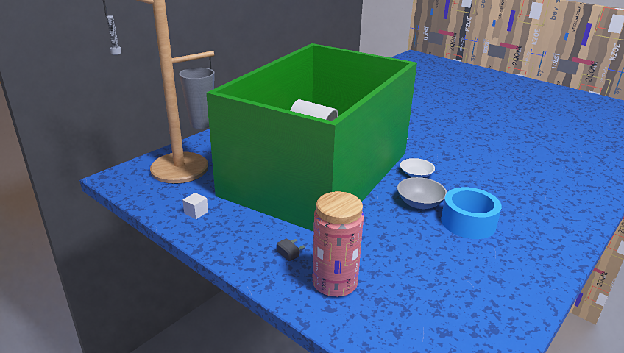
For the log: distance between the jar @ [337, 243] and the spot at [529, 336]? approximately 30.3 cm
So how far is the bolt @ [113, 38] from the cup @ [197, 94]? approximately 17.8 cm
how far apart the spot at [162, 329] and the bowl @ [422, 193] approximately 117.6 cm
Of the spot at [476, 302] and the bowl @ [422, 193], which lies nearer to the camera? the spot at [476, 302]
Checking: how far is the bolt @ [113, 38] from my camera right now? approximately 92.1 cm
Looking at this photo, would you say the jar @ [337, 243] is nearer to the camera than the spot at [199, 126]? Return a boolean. true
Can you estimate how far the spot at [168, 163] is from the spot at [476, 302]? approximately 68.7 cm
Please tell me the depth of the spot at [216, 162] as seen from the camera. approximately 97.1 cm
